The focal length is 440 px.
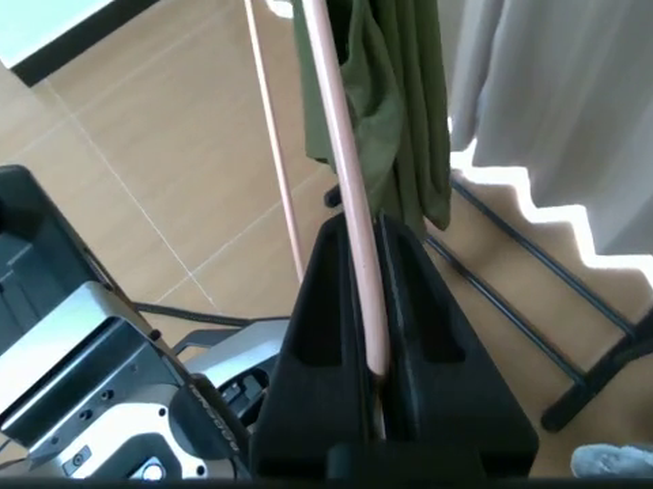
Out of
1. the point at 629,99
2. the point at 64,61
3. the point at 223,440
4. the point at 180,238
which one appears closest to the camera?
the point at 223,440

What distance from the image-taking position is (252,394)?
2.665 feet

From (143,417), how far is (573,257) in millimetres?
949

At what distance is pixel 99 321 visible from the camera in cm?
40.3

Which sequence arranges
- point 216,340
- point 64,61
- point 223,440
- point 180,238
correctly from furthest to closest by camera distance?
point 64,61
point 180,238
point 216,340
point 223,440

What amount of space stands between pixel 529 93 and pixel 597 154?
16.6 centimetres

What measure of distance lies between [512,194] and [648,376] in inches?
18.83

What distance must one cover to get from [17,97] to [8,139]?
177mm

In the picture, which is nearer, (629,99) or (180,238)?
(629,99)

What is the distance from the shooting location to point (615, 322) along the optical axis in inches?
36.24

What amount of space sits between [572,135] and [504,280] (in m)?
0.345

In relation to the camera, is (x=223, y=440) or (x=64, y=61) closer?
(x=223, y=440)

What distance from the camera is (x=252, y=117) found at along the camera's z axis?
1317 millimetres

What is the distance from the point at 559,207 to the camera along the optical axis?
99.5 centimetres

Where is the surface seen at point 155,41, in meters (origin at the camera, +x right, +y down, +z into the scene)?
(-0.586, -0.699, 1.517)

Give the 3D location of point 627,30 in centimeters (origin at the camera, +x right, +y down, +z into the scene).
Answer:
(41.8, -29.7, 60.1)

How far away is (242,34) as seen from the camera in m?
1.491

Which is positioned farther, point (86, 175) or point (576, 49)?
point (86, 175)

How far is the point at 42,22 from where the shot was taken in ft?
4.750

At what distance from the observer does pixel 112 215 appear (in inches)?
50.59

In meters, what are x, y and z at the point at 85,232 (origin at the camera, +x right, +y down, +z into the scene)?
(-0.699, -0.033, 1.283)

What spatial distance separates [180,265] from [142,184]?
1.002 feet

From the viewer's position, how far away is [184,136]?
134.0 cm
